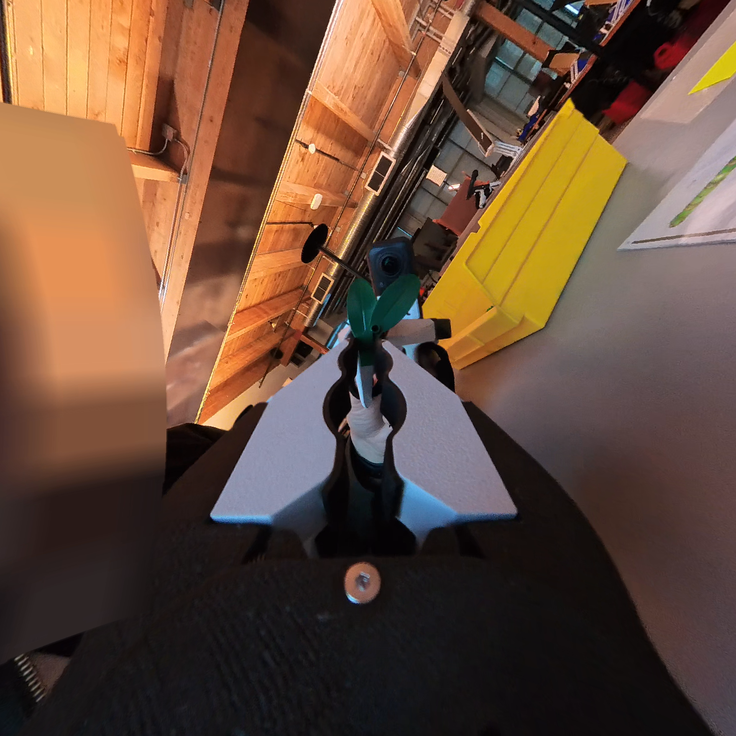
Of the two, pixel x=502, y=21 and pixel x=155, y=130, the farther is pixel x=502, y=21.
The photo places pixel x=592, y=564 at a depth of 56 mm.
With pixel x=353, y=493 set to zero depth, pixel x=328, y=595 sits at -303 mm.
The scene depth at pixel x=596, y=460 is 155 mm.
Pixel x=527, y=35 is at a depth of 4411 mm.
